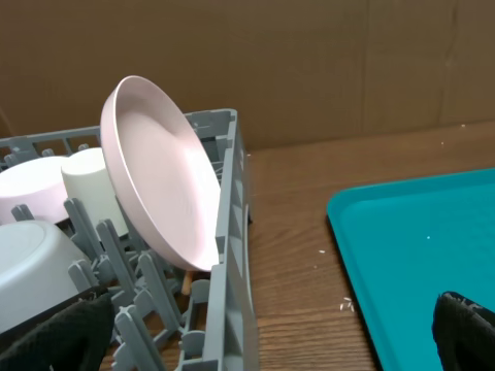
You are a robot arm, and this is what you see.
Q: how far are the fingertips from the small white cup at column 87, row 181? I need it in cm. Format: JSON
=> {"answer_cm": 30.8}
